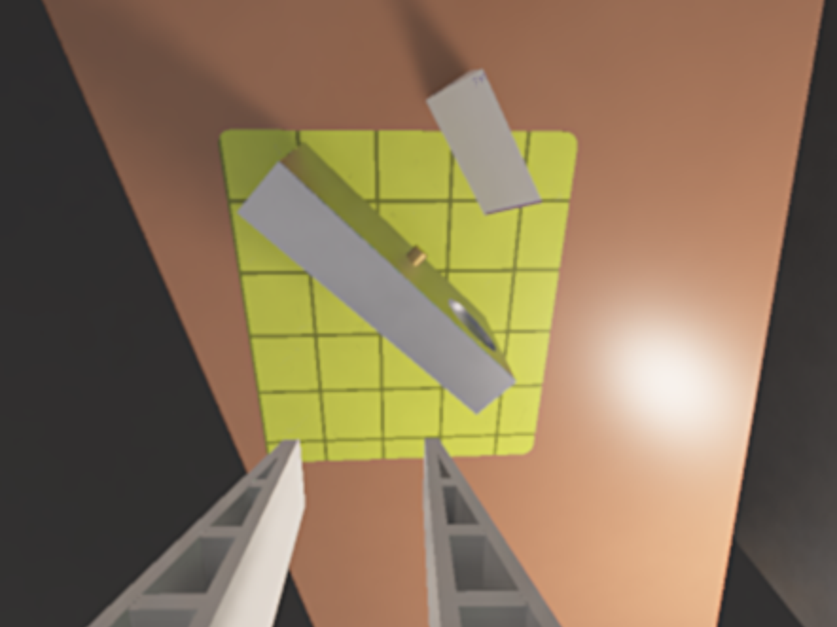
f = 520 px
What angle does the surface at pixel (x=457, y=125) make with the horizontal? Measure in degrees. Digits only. 52
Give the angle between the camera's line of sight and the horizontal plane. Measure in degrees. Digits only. 67
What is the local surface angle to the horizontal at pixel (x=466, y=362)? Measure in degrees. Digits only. 0
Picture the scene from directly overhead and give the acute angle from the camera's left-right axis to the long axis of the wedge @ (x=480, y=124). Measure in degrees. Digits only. 60
